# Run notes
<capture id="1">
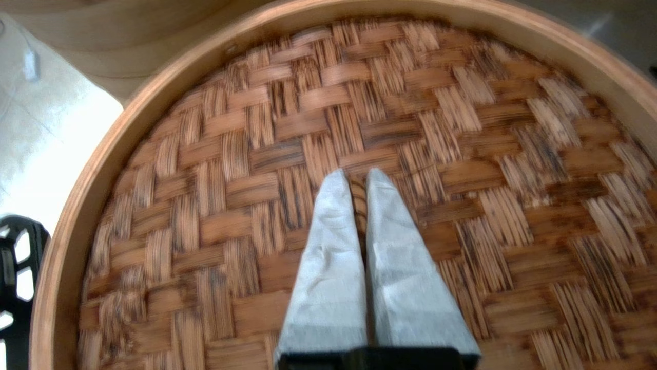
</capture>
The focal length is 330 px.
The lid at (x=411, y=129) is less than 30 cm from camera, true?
Yes.
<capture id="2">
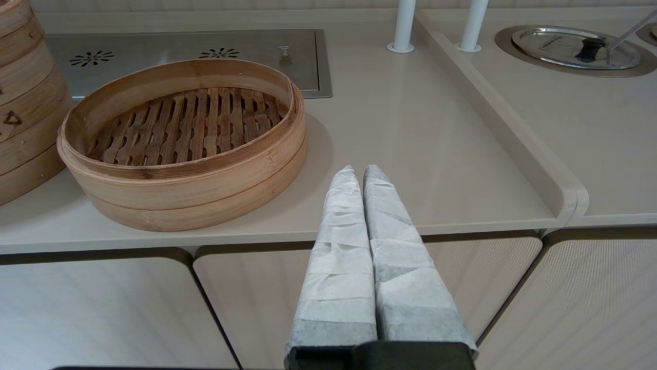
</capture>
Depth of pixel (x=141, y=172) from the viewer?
29.8 cm or so.
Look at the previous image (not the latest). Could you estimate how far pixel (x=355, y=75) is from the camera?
17.1 cm, roughly.
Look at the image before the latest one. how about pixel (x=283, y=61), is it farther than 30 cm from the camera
No.
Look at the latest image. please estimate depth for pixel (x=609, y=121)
It's 52.4 cm away.
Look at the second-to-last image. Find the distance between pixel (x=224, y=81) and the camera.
Approximately 19.1 cm.
